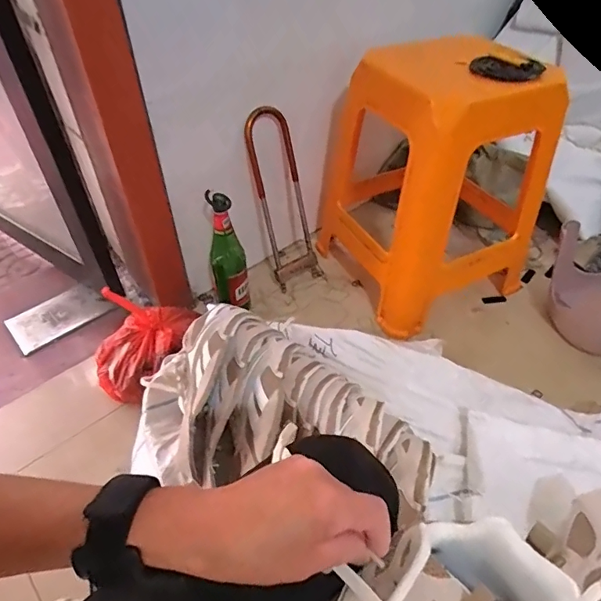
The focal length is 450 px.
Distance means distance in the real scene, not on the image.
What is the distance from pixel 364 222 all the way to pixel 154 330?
0.72m

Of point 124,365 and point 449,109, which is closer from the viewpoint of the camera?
point 449,109

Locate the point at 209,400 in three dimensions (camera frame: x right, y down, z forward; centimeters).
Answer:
(-12.1, 13.2, 59.8)

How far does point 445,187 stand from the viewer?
745mm

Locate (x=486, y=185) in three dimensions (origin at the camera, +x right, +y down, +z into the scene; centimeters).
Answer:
(46.7, -28.8, 113.5)

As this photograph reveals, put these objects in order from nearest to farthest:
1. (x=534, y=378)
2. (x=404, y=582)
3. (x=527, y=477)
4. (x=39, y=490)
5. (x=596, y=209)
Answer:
1. (x=39, y=490)
2. (x=404, y=582)
3. (x=527, y=477)
4. (x=534, y=378)
5. (x=596, y=209)

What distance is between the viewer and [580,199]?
1.09 meters

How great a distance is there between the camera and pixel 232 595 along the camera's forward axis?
11.91 inches

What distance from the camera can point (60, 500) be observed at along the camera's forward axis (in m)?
0.24

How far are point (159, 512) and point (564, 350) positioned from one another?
36.18 inches

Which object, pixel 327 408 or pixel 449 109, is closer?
pixel 327 408

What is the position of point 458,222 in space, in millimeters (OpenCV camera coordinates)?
(417, -206, 1196)

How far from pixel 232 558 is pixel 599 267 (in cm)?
112.5

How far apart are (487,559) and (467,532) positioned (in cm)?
2.1

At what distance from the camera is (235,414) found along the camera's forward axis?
584 mm

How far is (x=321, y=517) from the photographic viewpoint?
24.1 centimetres

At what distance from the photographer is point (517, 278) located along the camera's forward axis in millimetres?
1041

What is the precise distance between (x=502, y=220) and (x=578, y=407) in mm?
535

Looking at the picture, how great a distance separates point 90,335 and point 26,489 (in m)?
0.73

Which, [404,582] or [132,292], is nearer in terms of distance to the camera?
[404,582]

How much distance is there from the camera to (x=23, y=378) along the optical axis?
0.87 meters

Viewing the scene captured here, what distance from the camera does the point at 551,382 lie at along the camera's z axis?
0.86 meters

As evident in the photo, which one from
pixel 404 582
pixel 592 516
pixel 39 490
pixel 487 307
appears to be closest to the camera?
pixel 39 490
